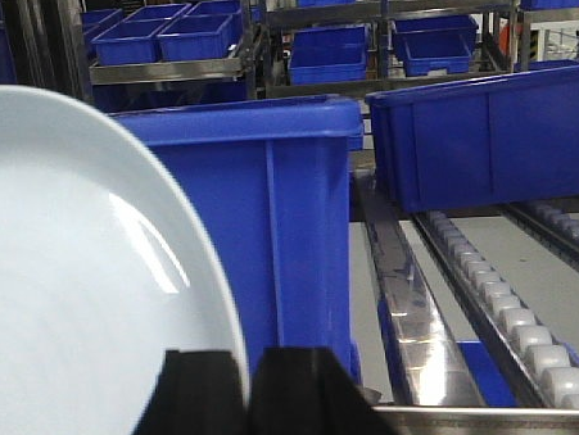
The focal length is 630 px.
[request] Find a blue bin. Give the pixel, then the depth in centimetres.
[reply] (281, 216), 31 centimeters
[request] What's the camera's distance to point (64, 335)? A rough figure will do. Reply in plain English.
[reply] Estimated at 16 centimeters.
[request] Point (72, 300) is how far from the camera? A rough figure will do. Reply in plain English.
[reply] 16 centimeters, roughly.
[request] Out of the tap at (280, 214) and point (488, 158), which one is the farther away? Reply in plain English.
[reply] I can't see the tap here.
